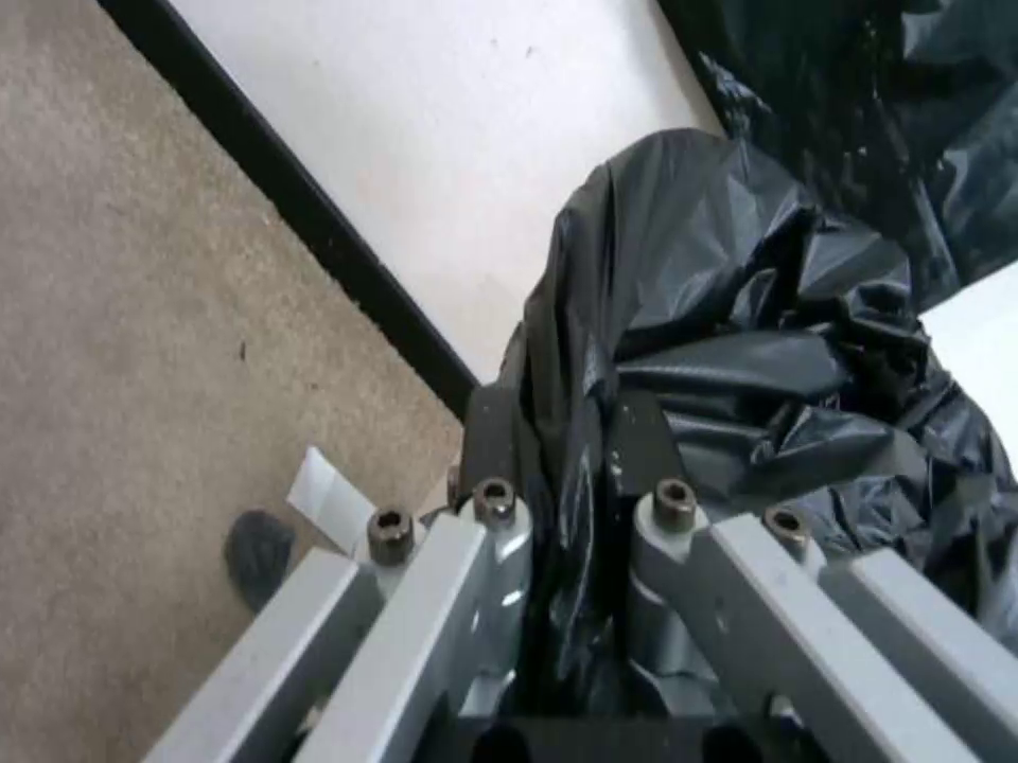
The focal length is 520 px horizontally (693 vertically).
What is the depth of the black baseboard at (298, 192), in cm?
53.1
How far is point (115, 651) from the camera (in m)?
0.328
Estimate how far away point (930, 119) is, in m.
0.361
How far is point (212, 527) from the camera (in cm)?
39.7
